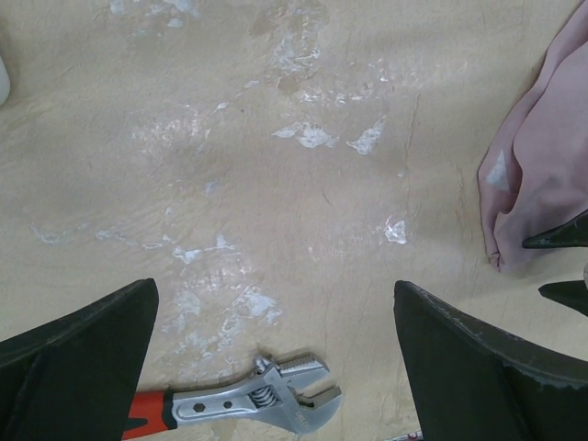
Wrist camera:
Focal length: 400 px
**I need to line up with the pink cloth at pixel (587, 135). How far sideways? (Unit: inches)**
right: 8.7 inches

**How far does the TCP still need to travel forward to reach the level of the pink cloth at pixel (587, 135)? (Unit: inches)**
roughly 6.2 inches

